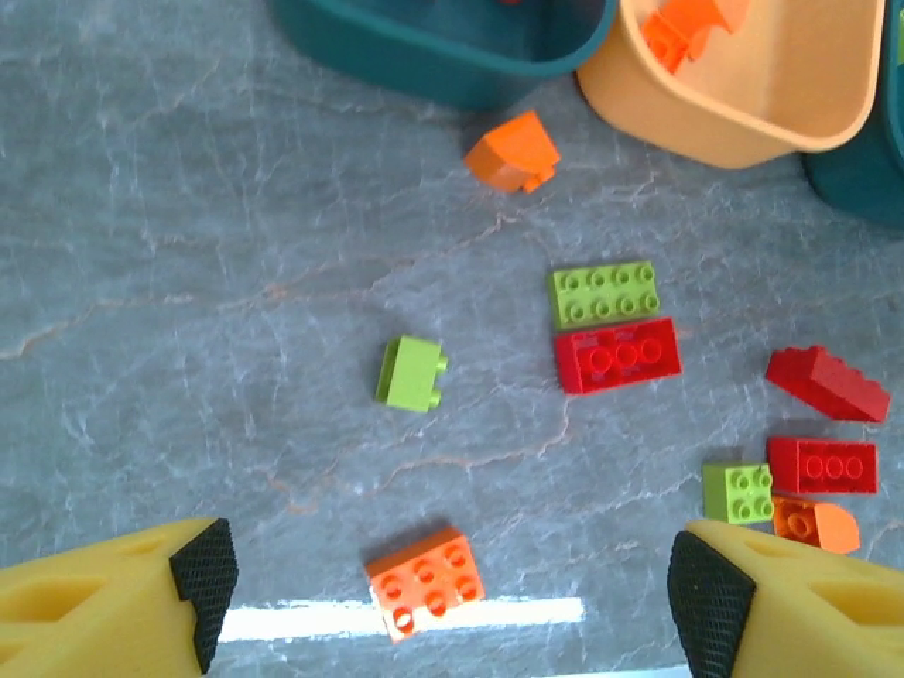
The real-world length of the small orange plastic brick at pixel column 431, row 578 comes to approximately 5cm.
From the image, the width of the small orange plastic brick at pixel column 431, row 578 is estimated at 3cm.
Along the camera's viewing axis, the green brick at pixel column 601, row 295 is 30cm out.
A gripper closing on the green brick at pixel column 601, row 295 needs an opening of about 3cm.
